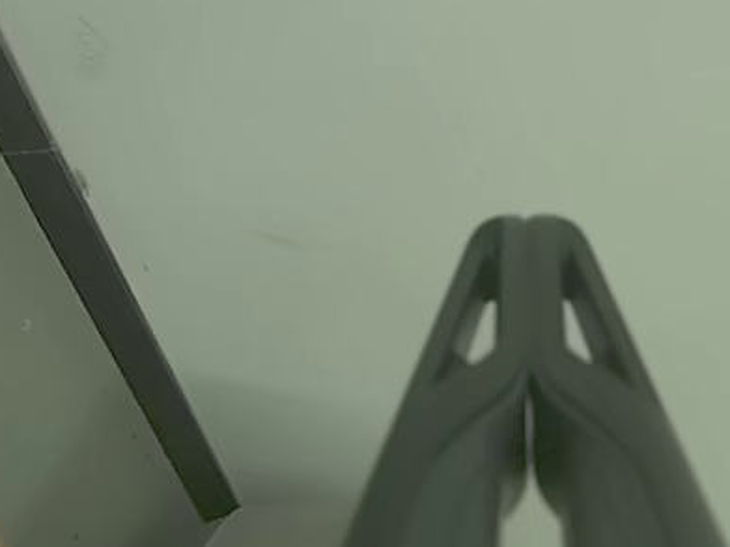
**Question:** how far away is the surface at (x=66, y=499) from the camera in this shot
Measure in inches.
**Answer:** 32.3

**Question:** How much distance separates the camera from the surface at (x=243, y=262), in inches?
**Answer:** 30.5

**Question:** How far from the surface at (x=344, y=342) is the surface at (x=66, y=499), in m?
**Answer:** 0.249

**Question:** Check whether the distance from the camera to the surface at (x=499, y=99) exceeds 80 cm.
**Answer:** no

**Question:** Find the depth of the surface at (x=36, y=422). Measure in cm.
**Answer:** 79.2

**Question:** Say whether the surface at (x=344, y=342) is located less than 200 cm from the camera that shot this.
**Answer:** yes

